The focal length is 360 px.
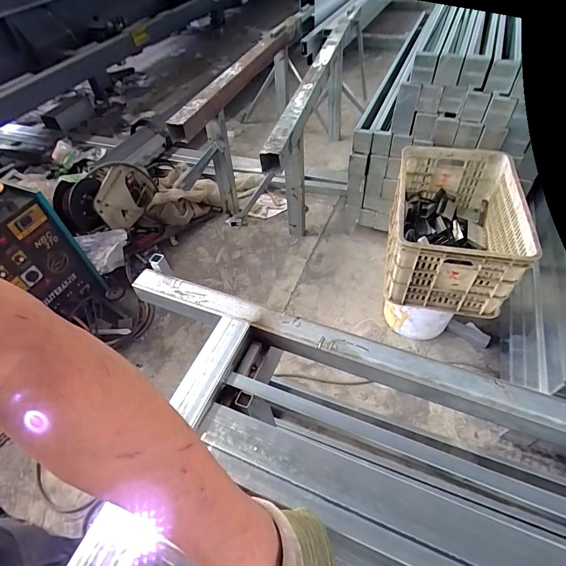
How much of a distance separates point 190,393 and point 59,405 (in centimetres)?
30.0

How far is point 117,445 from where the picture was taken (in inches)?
8.94

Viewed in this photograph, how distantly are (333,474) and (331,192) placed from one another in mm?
1889

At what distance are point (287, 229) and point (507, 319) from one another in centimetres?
114.3

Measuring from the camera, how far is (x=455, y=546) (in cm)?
38.3

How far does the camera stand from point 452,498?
40.8 cm

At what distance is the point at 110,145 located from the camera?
8.074 feet

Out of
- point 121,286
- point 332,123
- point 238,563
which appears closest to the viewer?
point 238,563

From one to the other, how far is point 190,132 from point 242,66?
0.612 metres

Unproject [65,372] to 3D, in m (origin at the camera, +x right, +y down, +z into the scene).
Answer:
(-0.133, 0.055, 0.217)

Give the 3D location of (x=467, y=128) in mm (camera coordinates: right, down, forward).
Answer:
(715, -598, 1383)

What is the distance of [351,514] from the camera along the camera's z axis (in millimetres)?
412

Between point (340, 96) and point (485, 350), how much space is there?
1966mm

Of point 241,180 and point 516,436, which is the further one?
point 241,180

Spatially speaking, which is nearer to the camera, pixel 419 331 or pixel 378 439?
pixel 378 439

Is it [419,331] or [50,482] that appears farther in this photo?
[419,331]

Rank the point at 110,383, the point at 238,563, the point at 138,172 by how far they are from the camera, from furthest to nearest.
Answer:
the point at 138,172
the point at 238,563
the point at 110,383

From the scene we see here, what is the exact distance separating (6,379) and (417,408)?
1351 mm

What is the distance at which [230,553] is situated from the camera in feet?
0.852

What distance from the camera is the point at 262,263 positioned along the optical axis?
182.5 cm

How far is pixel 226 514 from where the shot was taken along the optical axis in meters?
0.268

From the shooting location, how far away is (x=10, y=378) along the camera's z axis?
20.1cm

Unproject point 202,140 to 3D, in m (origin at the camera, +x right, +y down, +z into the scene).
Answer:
(-0.526, -0.934, 2.340)
